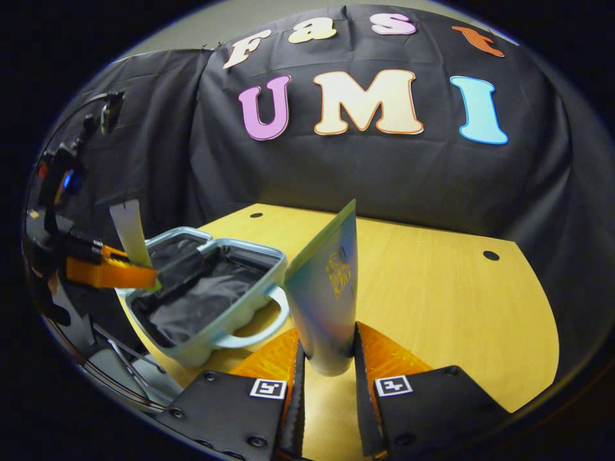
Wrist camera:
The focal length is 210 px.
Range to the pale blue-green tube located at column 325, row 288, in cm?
8.2 cm
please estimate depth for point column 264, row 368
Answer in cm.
8.2 cm
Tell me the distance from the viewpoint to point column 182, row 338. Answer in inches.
10.8 in
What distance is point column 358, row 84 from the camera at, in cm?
53.6 cm
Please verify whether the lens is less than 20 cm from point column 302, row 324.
Yes
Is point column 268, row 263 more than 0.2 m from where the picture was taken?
Yes
